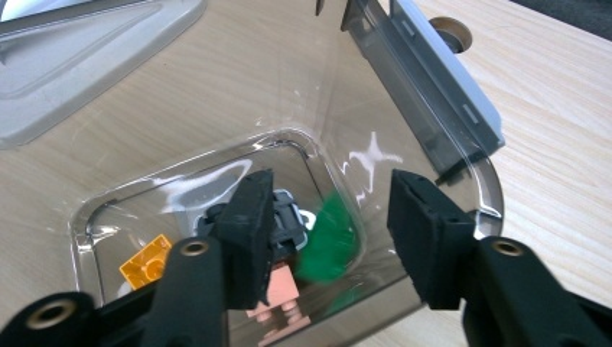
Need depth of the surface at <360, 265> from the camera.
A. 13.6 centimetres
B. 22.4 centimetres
B
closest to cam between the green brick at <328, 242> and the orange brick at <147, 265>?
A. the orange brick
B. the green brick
A
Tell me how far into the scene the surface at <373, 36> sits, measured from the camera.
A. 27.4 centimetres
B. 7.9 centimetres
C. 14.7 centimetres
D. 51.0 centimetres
C
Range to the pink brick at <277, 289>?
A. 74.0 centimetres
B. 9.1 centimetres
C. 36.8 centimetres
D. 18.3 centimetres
D
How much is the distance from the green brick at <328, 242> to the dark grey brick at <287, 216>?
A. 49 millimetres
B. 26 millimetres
A
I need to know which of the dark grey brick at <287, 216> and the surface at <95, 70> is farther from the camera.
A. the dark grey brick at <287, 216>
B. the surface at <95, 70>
B
